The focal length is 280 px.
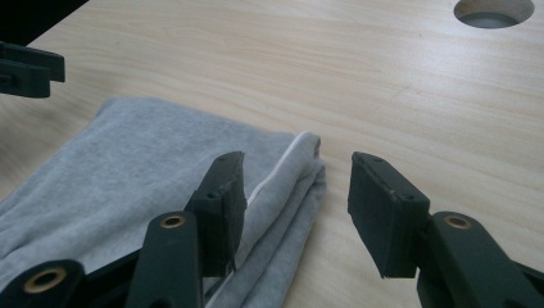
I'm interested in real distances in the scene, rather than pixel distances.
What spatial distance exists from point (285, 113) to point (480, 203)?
13.0cm

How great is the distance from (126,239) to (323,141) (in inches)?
5.48

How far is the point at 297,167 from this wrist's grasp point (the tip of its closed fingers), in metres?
0.05

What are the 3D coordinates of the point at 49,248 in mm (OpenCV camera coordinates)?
(-139, 59, 173)

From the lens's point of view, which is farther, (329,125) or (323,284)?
(329,125)

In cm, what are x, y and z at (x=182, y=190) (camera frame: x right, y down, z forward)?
(-5.7, 2.4, 17.9)

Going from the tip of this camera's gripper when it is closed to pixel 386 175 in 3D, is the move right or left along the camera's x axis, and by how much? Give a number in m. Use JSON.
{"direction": "right", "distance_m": 0.025}

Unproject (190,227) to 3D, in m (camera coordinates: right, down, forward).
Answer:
(-0.019, 0.017, 0.065)

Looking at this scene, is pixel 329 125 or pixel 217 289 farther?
pixel 329 125

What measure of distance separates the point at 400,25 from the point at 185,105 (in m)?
0.19

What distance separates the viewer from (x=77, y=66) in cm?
32.8

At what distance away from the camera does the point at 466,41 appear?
0.20 m

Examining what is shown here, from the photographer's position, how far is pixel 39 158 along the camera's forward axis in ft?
0.83

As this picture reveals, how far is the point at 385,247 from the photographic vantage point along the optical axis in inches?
3.00

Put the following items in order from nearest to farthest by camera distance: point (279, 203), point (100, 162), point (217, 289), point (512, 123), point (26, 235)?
point (217, 289) < point (279, 203) < point (512, 123) < point (26, 235) < point (100, 162)

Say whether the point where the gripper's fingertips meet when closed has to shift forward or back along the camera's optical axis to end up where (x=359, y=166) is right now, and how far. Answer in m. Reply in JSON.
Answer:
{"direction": "back", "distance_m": 0.019}

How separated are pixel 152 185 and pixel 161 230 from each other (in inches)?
5.35

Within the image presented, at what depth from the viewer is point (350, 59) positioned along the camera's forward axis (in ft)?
0.73

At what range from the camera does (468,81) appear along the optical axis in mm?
184

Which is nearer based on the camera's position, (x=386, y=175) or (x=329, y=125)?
(x=386, y=175)

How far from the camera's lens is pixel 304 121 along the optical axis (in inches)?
7.88

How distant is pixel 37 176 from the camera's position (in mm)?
219

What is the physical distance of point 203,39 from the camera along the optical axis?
0.29m

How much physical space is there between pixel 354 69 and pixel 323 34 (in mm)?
56

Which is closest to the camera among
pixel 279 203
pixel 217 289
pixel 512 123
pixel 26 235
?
pixel 217 289

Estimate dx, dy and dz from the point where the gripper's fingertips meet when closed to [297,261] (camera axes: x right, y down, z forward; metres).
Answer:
(0.004, 0.048, 0.028)
